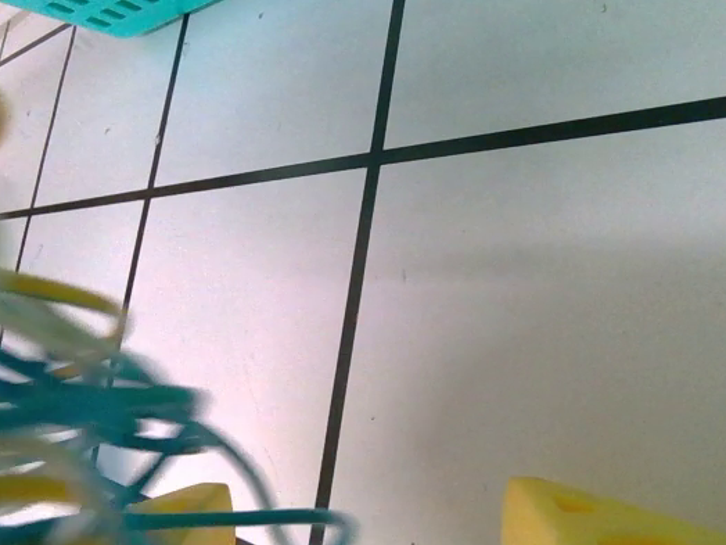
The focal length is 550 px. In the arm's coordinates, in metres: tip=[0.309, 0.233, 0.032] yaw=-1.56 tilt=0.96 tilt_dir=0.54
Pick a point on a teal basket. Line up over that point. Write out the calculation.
Teal basket: pixel (124, 3)
Spot straight below the gripper: (427, 505)
Offset right in the picture ≈ -0.092 m
Offset up in the picture ≈ 0.166 m
Picture right, in the arm's axes = (cos(yaw), sin(yaw)) = (cos(-1.56), sin(-1.56)) = (0.011, -1.000)
Picture up, in the arm's axes = (-sin(yaw), cos(yaw)) = (1.000, 0.011)
Move = offset right · picture right + offset up · picture up = -0.092 · (0.011, -1.000) + 0.166 · (1.000, 0.011) = (0.165, 0.094) m
New position = tip + move = (0.309, 0.233) + (0.165, 0.094) = (0.474, 0.327) m
Distance to move = √(0.165² + 0.094²) = 0.190 m
Lined up already (within 0.02 m)? 0.190 ≥ 0.02, so no
